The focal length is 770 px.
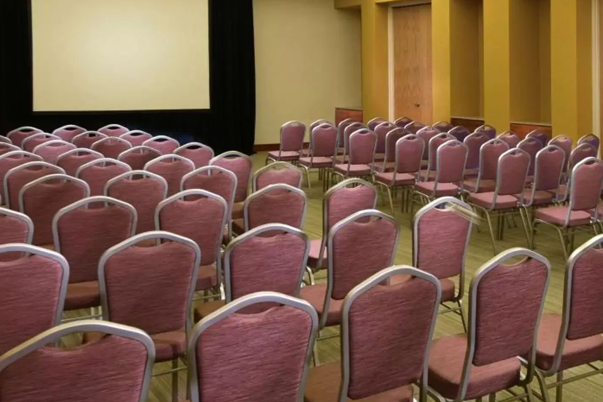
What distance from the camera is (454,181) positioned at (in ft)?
26.6

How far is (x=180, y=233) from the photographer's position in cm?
483

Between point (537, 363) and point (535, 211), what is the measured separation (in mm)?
4102

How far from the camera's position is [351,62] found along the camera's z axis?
58.3ft

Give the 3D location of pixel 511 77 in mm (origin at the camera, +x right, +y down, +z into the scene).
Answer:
(3462, -2037, 12283)

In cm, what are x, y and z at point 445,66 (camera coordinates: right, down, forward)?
(264, -247, 1377)

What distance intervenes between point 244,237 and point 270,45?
13.6 metres

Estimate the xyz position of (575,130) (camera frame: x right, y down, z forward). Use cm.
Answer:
(411, -106, 1106)

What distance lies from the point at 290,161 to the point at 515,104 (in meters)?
4.03

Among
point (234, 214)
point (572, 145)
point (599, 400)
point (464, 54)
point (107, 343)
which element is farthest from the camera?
point (464, 54)

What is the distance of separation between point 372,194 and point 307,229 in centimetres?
323

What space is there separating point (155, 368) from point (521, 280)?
241 centimetres

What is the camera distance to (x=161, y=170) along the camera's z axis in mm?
6666

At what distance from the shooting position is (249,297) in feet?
7.87

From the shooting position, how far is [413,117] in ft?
50.7

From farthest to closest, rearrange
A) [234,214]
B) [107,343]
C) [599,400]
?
[234,214] → [599,400] → [107,343]

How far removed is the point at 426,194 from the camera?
8.33 m

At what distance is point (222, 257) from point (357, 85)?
46.9ft

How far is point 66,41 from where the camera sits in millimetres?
14396

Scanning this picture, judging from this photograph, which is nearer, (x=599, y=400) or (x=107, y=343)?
(x=107, y=343)

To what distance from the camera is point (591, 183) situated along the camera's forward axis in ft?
20.3

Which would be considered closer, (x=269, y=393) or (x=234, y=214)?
(x=269, y=393)

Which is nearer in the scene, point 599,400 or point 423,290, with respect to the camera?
point 423,290
